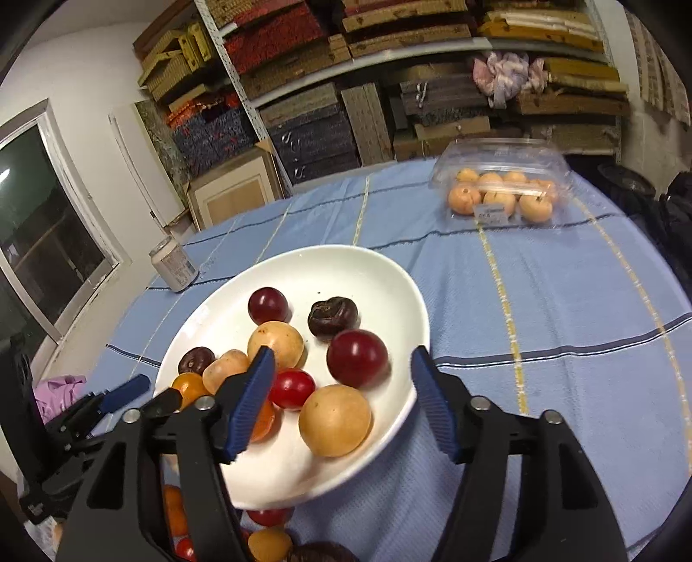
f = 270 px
Q1. More than 3in between the camera and the point at (x=348, y=408)?
A1. Yes

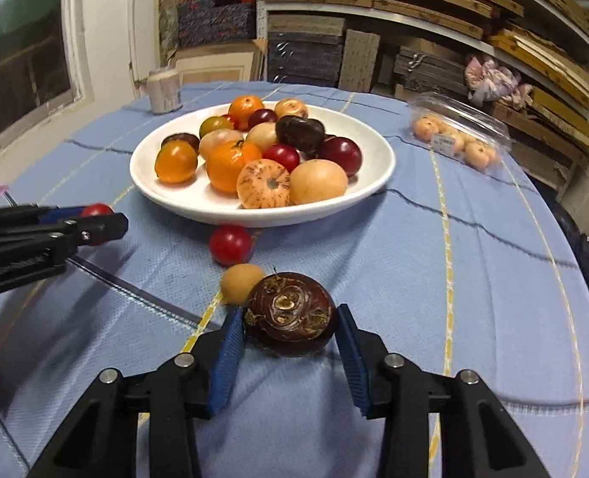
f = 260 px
Q2. More than 2in between the camera and the point at (x=306, y=334)?
A2. Yes

